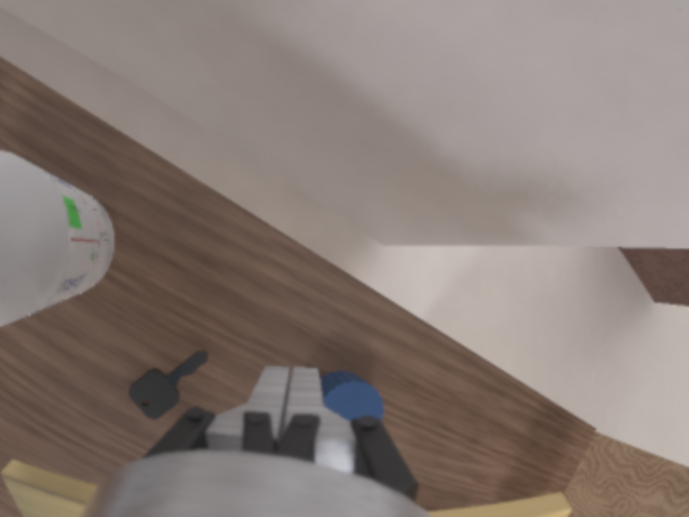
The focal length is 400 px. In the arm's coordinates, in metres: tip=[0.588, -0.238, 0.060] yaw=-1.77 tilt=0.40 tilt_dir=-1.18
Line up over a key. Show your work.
Key: pixel (164, 387)
Where the gripper would land: (249, 332)
Gap right in the picture: about -0.045 m
Gap up in the picture: about -0.028 m
Picture right, in the arm's axes = (cos(yaw), sin(yaw)) = (cos(-1.77), sin(-1.77)) = (-0.198, -0.980)
Picture up, in the arm's axes = (-sin(yaw), cos(yaw)) = (0.980, -0.198)
Move = gap right * picture right + gap up * picture up = -0.045 * (-0.198, -0.980) + (-0.028) * (0.980, -0.198) = (-0.019, 0.050) m
New position = tip + move = (0.588, -0.238) + (-0.019, 0.050) = (0.569, -0.188) m
Distance to move = sqrt((-0.019)^2 + 0.050^2) = 0.053 m
Lined up already (within 0.02 m)? 0.053 >= 0.02, so no
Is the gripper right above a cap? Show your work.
Cap: pixel (350, 396)
Where the gripper would land: (249, 332)
Gap right in the picture: about 0.050 m
Gap up in the picture: about -0.033 m
Picture right, in the arm's axes = (cos(yaw), sin(yaw)) = (cos(-1.77), sin(-1.77)) = (-0.198, -0.980)
Picture up, in the arm's axes = (-sin(yaw), cos(yaw)) = (0.980, -0.198)
Move = gap right * picture right + gap up * picture up = 0.050 * (-0.198, -0.980) + (-0.033) * (0.980, -0.198) = (-0.042, -0.042) m
New position = tip + move = (0.588, -0.238) + (-0.042, -0.042) = (0.546, -0.280) m
Distance to move = sqrt((-0.042)^2 + (-0.042)^2) = 0.059 m
Lined up (within 0.02 m)? 0.059 >= 0.02, so no
